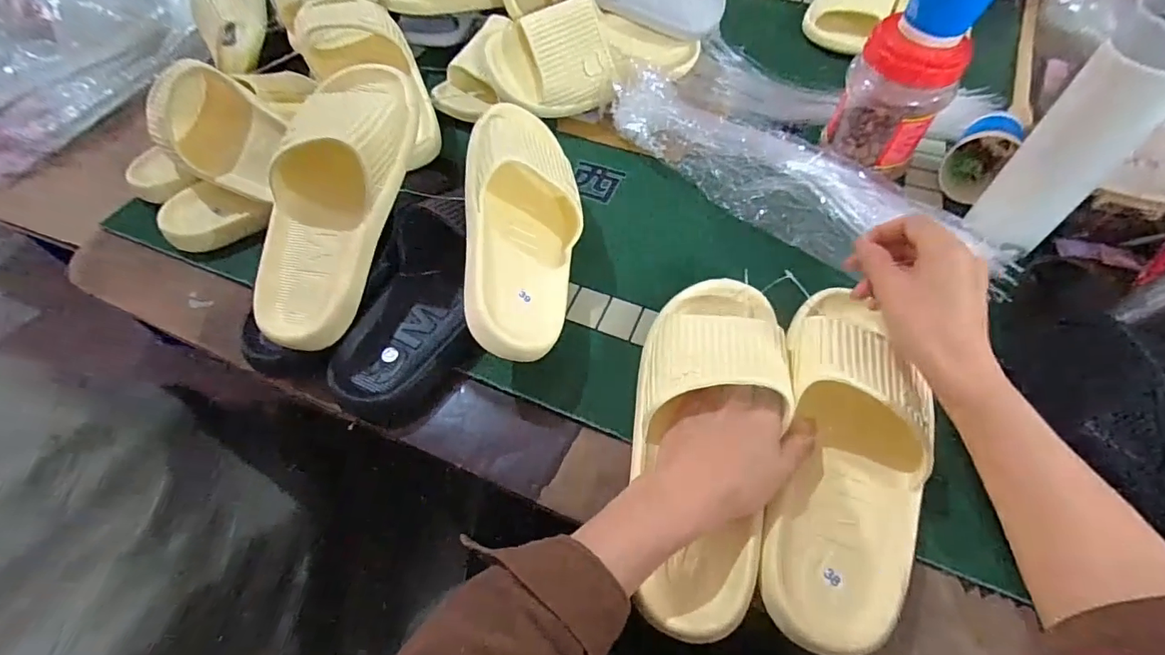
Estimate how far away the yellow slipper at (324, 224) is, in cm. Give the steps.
Edges: (377, 64), (277, 344)
Actual size parallel to the image plane ≈ 23.8 cm
Size in the image = √((377 - 277)² + (344 - 64)²) = 297 px
Focal length ≈ 510 px
Distance from the camera = focal length × actual size / size in the image = 510 × 23.8 / 297 = 40.9 cm
